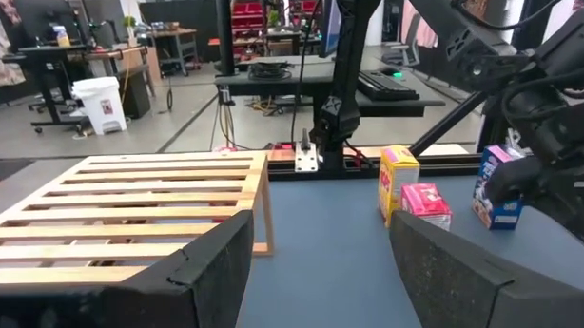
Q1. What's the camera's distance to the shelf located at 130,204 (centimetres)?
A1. 31.7 centimetres.

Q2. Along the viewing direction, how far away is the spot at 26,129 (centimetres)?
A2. The spot at 26,129 sits about 387.6 centimetres away.

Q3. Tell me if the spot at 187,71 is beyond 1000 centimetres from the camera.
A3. no

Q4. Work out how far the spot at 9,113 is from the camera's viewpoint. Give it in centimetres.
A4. The spot at 9,113 sits about 457.1 centimetres away.

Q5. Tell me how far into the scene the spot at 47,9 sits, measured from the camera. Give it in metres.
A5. 3.294 metres from the camera.

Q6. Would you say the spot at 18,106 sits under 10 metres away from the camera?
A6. yes

